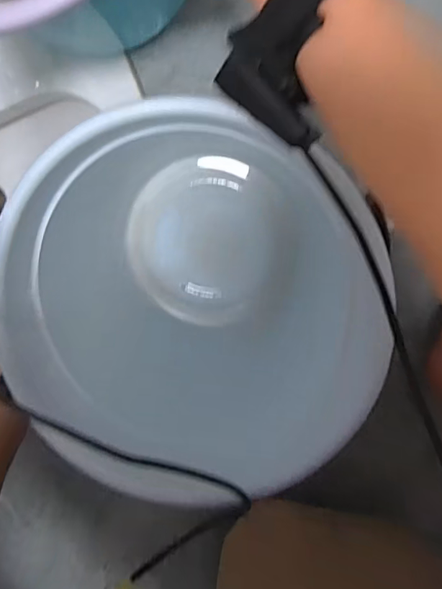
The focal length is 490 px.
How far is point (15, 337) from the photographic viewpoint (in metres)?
0.437

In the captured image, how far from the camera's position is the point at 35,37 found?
1.923 feet

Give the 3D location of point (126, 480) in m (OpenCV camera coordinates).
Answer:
(-0.073, 0.127, 0.416)

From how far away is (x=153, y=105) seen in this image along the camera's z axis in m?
0.366

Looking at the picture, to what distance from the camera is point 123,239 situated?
2.175 ft

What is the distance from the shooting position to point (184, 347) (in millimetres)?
666

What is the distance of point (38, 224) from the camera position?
43.1cm

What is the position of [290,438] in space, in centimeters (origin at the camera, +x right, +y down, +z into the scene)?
(7.2, 14.0, 61.3)

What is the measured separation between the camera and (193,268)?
0.673 m

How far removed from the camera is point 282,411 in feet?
2.049

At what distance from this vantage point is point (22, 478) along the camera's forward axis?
32.28 inches

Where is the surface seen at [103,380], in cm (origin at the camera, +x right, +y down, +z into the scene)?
(-13.1, 8.2, 57.7)
